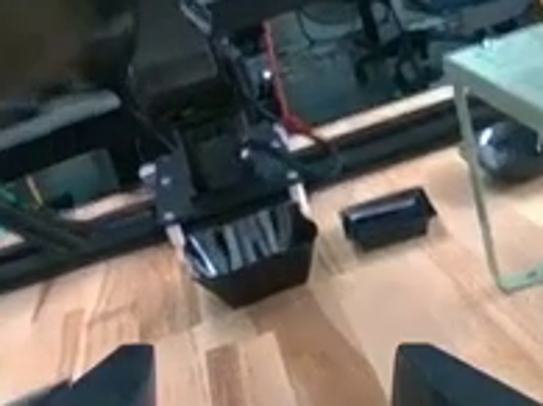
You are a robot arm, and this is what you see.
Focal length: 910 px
distance from camera to the surface at (123, 282) (cm) ... 69.9
distance from camera to the surface at (190, 262) (cm) ... 62.1
distance from camera to the surface at (288, 301) (cm) ... 58.0
distance from camera to the surface at (59, 145) (cm) ... 109.5
distance from camera to the surface at (321, 337) (cm) ... 52.6
distance from camera to the surface at (474, 276) (cm) ... 54.2
